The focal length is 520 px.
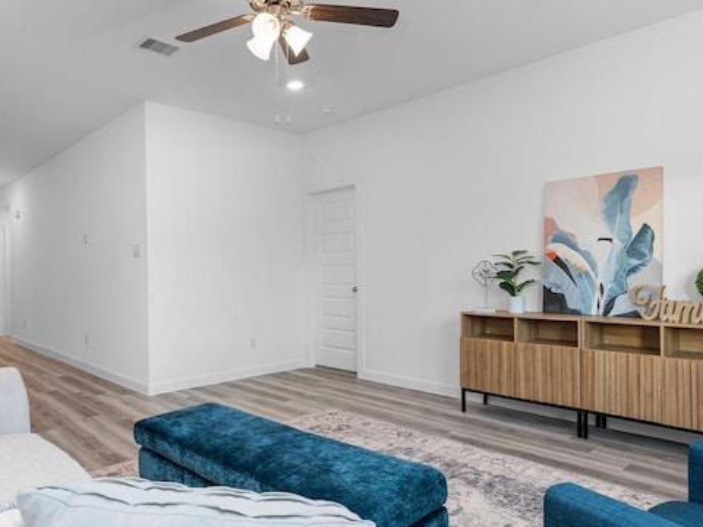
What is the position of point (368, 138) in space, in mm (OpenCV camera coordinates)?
(173, -1358, 5622)

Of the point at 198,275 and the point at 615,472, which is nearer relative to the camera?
the point at 615,472

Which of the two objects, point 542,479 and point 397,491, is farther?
point 542,479

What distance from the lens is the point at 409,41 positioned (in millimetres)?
3877

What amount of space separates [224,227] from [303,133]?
5.37ft

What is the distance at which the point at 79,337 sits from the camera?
6.05 meters

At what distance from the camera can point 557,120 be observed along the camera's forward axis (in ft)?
14.0

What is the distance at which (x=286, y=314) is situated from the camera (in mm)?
6173

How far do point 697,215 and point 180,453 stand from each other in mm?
3553

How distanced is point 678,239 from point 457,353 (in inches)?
75.9

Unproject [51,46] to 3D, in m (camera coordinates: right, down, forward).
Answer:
(-2.21, -1.61, 3.63)

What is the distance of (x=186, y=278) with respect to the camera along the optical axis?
17.0 ft

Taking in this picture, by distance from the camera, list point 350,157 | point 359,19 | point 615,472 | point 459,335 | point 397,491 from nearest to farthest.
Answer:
point 397,491 < point 359,19 < point 615,472 < point 459,335 < point 350,157

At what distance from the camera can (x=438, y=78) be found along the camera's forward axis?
183 inches

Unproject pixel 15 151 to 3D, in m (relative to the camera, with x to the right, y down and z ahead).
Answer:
(-4.47, -1.49, 6.50)

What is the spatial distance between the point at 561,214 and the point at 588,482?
206 cm

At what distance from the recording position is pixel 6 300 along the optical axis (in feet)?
30.1

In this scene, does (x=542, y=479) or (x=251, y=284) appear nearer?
(x=542, y=479)

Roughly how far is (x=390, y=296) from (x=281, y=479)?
378 centimetres

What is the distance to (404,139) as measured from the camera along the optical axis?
17.4 ft

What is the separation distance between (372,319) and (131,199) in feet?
9.23

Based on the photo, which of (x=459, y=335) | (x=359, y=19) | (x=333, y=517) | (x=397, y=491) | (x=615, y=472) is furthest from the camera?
(x=459, y=335)

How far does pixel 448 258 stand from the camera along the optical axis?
492 cm
